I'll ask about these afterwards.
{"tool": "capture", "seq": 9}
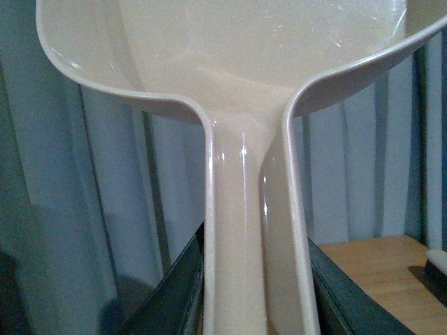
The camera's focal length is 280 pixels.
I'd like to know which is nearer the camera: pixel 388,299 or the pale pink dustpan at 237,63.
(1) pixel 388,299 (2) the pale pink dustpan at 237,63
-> 2
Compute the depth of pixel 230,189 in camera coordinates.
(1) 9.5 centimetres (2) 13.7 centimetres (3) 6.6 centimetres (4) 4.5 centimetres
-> 1
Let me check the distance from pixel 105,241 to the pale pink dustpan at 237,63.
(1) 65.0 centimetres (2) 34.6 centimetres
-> 1
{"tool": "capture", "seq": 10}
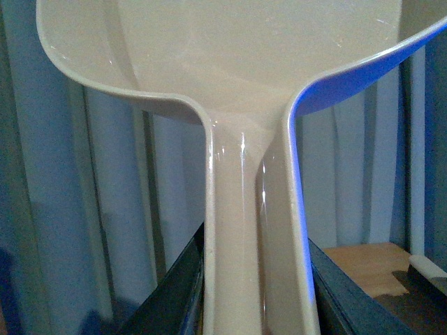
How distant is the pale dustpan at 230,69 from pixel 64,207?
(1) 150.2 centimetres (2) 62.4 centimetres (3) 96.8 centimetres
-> 2
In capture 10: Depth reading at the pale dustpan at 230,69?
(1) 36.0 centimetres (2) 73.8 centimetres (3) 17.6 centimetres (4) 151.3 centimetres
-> 3
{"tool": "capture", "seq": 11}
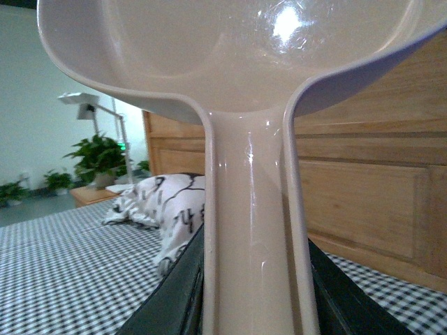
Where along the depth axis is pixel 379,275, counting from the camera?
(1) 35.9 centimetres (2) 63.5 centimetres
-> 2
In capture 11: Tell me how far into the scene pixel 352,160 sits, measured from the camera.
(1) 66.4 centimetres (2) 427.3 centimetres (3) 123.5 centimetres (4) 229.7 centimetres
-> 1
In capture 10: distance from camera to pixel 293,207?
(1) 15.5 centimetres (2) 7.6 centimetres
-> 2
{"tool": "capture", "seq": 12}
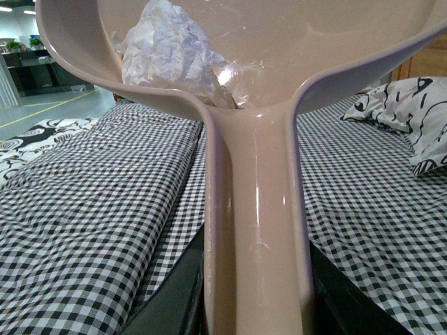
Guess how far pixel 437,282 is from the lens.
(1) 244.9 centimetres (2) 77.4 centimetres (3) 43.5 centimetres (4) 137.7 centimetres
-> 3
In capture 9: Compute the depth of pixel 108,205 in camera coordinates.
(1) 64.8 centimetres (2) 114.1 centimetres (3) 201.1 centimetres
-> 1
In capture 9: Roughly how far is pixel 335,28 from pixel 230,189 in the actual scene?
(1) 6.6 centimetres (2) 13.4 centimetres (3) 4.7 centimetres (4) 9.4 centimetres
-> 2
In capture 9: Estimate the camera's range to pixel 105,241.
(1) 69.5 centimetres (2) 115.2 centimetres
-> 1
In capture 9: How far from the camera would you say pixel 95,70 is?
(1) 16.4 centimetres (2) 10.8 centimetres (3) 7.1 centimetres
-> 1
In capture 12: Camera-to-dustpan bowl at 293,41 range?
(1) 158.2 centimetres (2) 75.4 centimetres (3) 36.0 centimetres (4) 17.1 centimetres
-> 4
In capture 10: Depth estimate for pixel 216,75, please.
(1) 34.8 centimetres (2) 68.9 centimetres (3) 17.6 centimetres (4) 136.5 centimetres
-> 3
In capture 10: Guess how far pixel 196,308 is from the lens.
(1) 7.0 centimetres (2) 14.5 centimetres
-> 1
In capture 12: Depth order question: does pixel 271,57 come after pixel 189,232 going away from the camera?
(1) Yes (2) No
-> 2
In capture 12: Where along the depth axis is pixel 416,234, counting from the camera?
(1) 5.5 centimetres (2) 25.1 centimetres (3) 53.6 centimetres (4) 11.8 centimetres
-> 3
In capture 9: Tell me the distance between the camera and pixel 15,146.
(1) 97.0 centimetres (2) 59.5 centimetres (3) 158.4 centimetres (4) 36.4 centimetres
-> 2
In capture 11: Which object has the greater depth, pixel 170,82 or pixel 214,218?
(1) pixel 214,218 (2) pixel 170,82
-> 2
